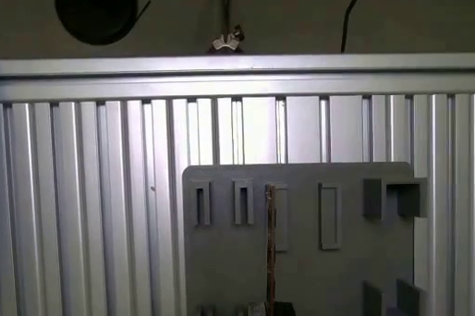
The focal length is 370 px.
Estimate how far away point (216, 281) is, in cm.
32.3
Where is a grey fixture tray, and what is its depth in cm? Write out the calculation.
Location: (346, 214)
Edge pixels: (186, 257), (412, 257)
Apparent size = 412 − 186 = 226 px
Actual size ≈ 20.5 cm
Distance = focal length × actual size ÷ apparent size = 370 × 20.5 ÷ 226 = 33.6 cm
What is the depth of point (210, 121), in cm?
32.3
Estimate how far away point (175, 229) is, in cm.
32.7
